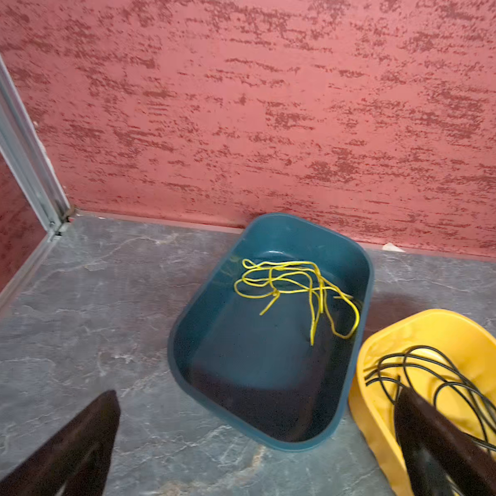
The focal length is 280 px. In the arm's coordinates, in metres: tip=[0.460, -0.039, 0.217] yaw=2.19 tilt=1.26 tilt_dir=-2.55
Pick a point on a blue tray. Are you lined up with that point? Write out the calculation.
Blue tray: pixel (272, 383)
Going straight down, the gripper lands at: (230, 493)
Gap right in the picture ~ 0.038 m
Gap up in the picture ~ 0.083 m
Picture right, in the arm's axes = (cos(yaw), sin(yaw)) = (cos(2.19), sin(2.19)) = (-0.580, 0.814)
Picture up, in the arm's axes = (-sin(yaw), cos(yaw)) = (-0.814, -0.580)
Move = gap right * picture right + gap up * picture up = 0.038 * (-0.580, 0.814) + 0.083 * (-0.814, -0.580) = (-0.090, -0.017) m
Target = tip + move = (0.460, -0.039) + (-0.090, -0.017) = (0.370, -0.056) m
Distance to move = sqrt((-0.090)**2 + (-0.017)**2) = 0.092 m
Lined up (within 0.02 m)? 0.092 >= 0.02, so no
